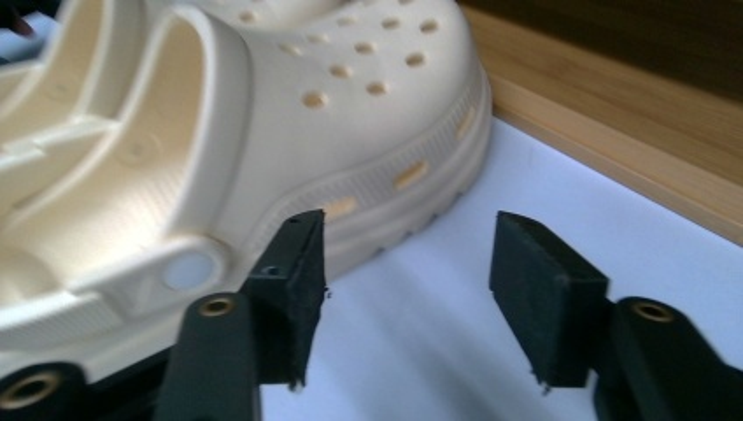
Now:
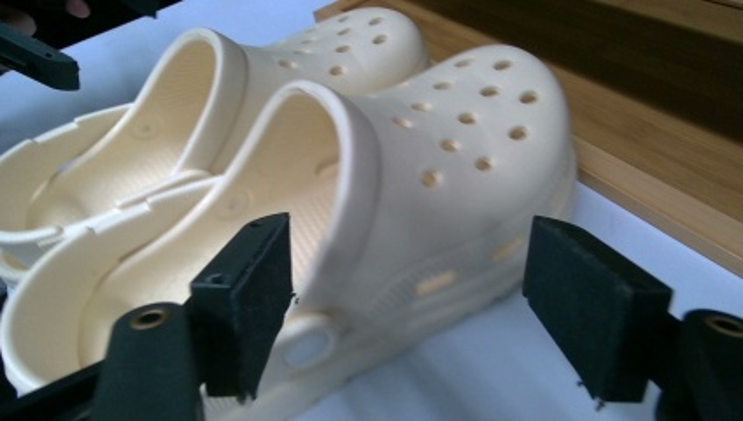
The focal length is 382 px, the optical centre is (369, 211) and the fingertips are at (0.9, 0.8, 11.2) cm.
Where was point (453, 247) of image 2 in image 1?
[344, 170]
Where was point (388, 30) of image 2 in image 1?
out of view
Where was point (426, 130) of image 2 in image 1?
[316, 57]
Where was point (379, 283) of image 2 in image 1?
[264, 206]
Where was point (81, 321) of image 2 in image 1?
out of view
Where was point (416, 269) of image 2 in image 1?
[304, 192]
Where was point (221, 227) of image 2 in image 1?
[128, 174]
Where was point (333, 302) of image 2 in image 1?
[214, 225]
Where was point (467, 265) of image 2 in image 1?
[364, 192]
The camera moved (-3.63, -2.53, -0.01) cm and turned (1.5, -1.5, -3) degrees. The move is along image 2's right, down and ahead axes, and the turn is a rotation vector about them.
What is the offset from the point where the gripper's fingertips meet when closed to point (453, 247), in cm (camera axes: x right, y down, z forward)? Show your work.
Same point in image 1: (344, 170)
Lens distortion: small
With the camera's turn undone = (344, 170) rotated by (-1.5, 1.5, 3) degrees = (356, 179)
Parallax in x = 356 - 453 = -97 px
Pixels from centre = 356 - 369 = -13 px
Depth = (focal length · move right - pixels from centre · move ahead) / parallax = (382 · (-3.63) - (-13) · (-0.01)) / (-97) = (-1386.66 - 0.13) / (-97) = -1386.79 / (-97) = 14.3 cm
Right of the camera = (x - centre x) · depth / focal length = (453 - 369) · 14.3 / 382 = 3.1 cm
Down from the camera = (y - centre y) · depth / focal length = (247 - 211) · 14.3 / 382 = 1.3 cm
Offset = (right, down, depth) - fingertips = (3.1, 1.3, 14.3) - (0.9, 0.8, 11.2) = (2.2, 0.5, 3.1) cm
Between the fingers? no
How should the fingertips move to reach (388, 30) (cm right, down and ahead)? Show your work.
Same point in image 1: out of view, so can't triangulate
Estimated depth ≈ 22.0 cm
Right of the camera = (x - centre x) · depth / focal length = (388 - 369) · 22.0 / 382 = 1.1 cm
Down from the camera = (y - centre y) · depth / focal length = (30 - 211) · 22.0 / 382 = -10.4 cm
Offset = (right, down, depth) - fingertips = (1.1, -10.4, 22.0) - (0.9, 0.8, 11.2) = (0.2, -11.2, 10.8) cm
Between the fingers? no
